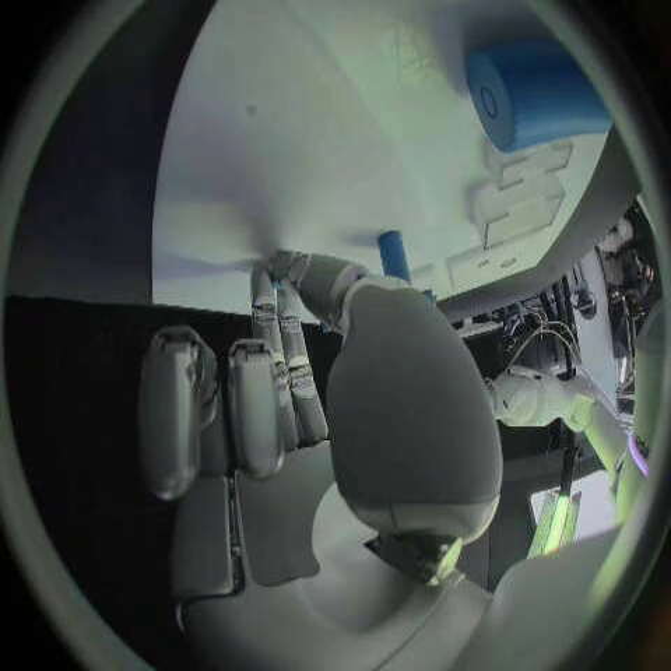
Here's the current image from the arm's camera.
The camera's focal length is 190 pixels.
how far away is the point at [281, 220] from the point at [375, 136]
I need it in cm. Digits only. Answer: 5.9
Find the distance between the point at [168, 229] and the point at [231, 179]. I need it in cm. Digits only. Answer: 4.8
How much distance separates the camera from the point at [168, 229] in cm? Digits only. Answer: 7.5
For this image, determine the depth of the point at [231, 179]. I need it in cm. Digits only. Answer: 6.5
